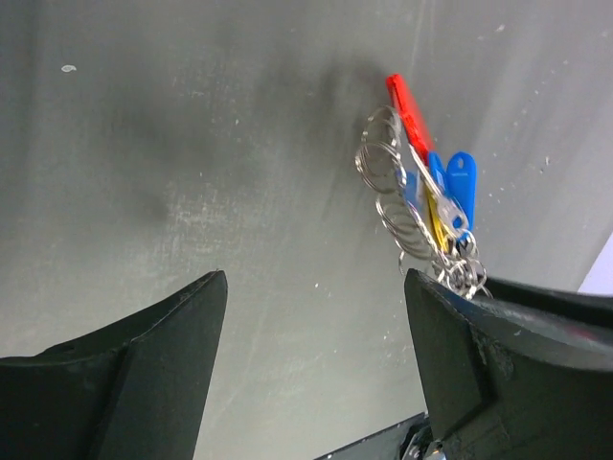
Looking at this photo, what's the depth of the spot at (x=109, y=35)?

around 5.0 in

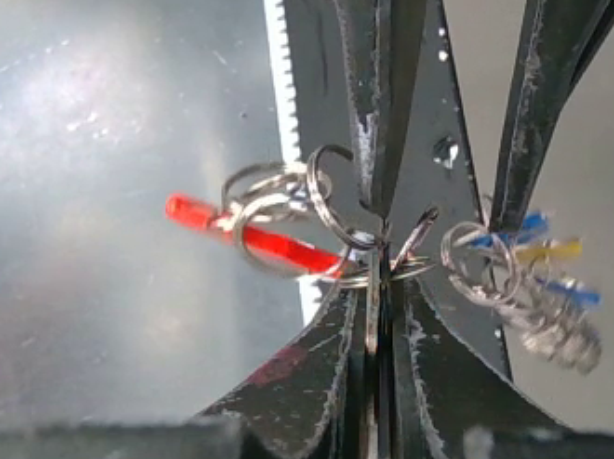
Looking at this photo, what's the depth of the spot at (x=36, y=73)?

around 24.6 in

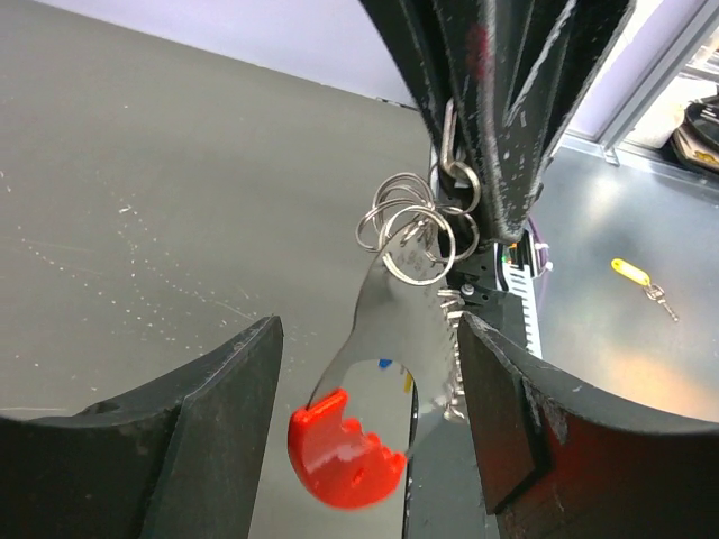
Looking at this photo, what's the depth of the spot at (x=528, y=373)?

around 3.7 in

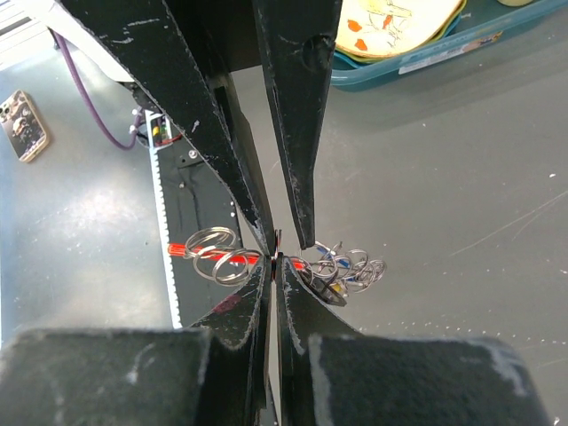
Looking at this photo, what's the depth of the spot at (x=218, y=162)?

around 4.3 in

